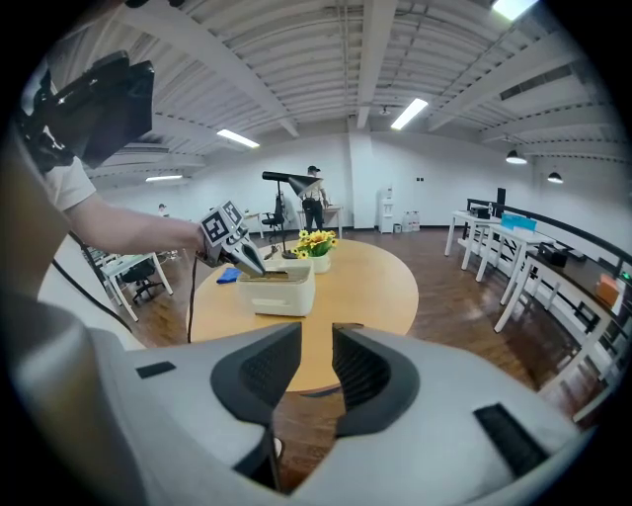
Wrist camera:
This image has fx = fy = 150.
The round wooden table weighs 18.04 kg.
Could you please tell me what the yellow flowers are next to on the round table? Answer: The yellow flowers are next to a white bin.
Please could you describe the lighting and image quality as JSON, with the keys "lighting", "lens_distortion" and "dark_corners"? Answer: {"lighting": "bright indoor ceiling lights", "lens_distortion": "strong fisheye", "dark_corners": true}
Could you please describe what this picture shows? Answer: A wide-angle view from a gripper shows a large white-walled room with a round wooden table holding a white bin and yellow flowers, an arm reaching in from the left with a marker-covered device, a person standing in the background, and work tables along the right.
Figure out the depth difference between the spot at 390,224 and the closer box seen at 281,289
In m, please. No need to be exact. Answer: Approximately 3.1 m.
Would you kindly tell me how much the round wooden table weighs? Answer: The round wooden table weighs 18.04 kg.
